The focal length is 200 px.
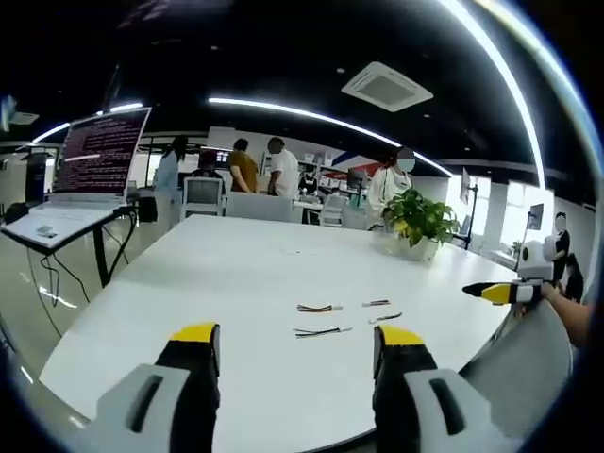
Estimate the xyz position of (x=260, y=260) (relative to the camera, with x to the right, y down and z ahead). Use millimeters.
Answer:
(-117, 74, 576)

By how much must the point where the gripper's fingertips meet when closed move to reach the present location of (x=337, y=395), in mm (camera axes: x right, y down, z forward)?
(47, 140, 51)

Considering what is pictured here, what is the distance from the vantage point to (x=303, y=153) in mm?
5842

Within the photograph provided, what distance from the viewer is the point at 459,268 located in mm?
774

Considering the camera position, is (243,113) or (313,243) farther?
(243,113)

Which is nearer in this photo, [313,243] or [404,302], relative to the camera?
[404,302]

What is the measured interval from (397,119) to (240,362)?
437.3 cm

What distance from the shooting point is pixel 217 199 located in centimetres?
217.3

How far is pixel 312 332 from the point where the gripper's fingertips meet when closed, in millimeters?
203

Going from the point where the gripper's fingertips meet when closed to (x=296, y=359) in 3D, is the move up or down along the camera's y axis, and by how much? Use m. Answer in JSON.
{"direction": "down", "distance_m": 0.118}

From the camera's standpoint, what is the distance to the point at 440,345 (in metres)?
0.255

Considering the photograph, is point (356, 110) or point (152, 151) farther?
point (152, 151)

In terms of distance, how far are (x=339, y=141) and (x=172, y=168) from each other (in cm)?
494.0

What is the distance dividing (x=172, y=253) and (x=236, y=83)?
375.7cm

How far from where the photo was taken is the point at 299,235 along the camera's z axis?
0.990m

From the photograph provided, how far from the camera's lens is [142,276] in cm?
33.1

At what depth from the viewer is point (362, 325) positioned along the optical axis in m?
0.326

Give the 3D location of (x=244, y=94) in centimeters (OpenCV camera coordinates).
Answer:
(-113.4, -288.3, 326.1)

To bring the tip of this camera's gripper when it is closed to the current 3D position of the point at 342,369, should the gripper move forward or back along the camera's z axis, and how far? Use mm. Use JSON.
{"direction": "forward", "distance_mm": 96}

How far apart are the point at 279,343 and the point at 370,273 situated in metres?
0.421

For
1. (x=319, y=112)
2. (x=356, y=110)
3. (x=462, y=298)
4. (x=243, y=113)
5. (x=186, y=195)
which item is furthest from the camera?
(x=243, y=113)

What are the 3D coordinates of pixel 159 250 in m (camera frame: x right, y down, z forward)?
(-0.424, 0.048, 0.490)

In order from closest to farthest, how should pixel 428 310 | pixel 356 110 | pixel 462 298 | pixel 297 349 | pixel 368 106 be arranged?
pixel 297 349 → pixel 428 310 → pixel 462 298 → pixel 368 106 → pixel 356 110

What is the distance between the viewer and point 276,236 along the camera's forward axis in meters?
0.886

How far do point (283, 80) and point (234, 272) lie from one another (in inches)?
138.34

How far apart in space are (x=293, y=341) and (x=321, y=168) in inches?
239.16

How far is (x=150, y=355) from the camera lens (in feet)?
0.544
